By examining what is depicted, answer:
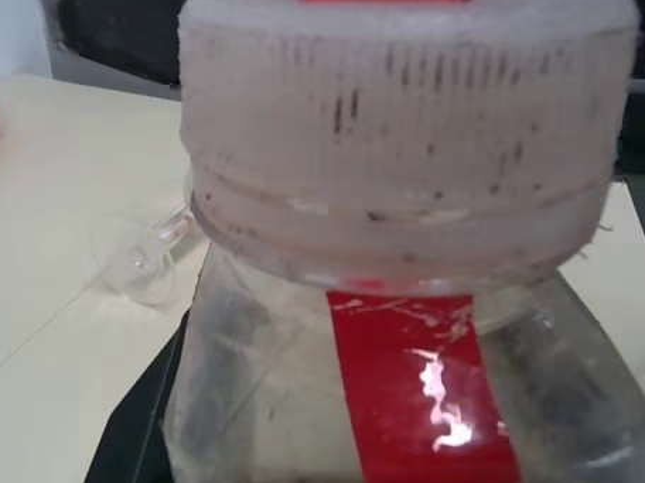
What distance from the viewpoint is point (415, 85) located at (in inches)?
2.21

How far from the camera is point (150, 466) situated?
0.061 metres

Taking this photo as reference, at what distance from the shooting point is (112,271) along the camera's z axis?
385 millimetres

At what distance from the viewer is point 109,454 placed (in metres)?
0.063

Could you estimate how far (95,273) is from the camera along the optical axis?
384 mm

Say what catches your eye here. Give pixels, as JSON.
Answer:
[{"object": "clear wine glass", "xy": [143, 257]}]

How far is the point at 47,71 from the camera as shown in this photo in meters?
0.804

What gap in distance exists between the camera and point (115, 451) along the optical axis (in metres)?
0.063
